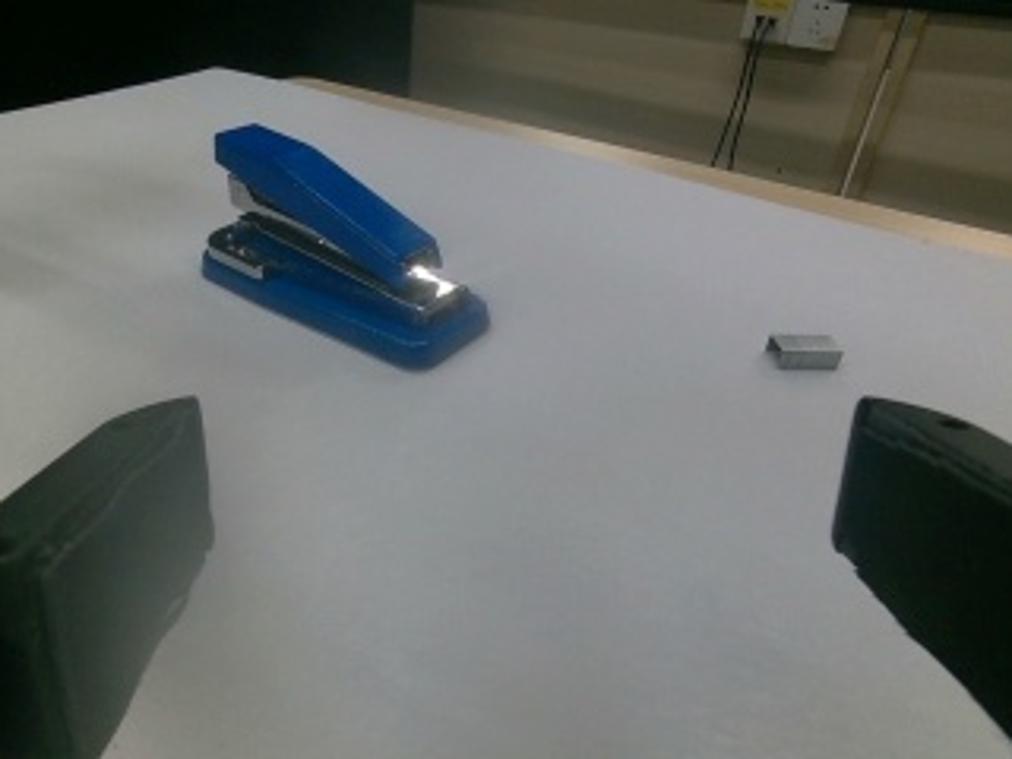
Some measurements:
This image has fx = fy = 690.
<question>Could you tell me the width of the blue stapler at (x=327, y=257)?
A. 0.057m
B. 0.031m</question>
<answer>A.</answer>
